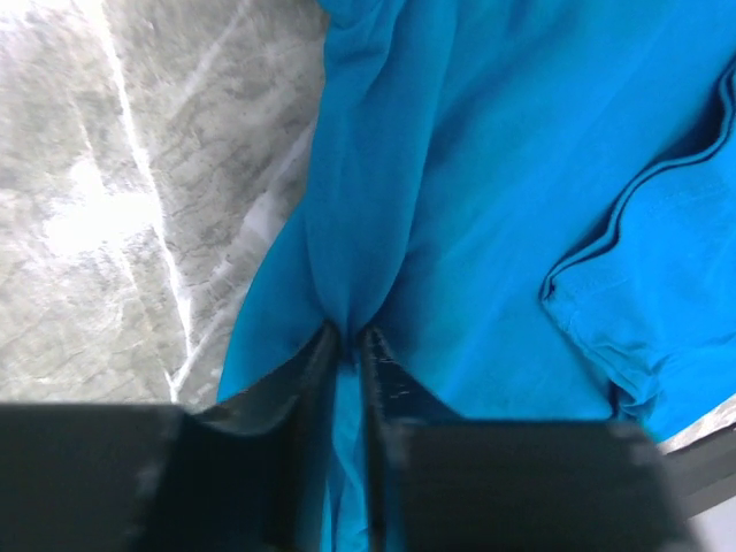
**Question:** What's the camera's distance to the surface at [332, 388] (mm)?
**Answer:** 131 mm

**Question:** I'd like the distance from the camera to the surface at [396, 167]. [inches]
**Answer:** 4.7 in

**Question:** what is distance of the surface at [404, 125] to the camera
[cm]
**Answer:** 11.6 cm

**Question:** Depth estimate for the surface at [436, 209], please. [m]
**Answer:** 0.133 m

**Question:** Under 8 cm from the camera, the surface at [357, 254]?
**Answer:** nope

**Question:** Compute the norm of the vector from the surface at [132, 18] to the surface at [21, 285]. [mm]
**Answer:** 74 mm

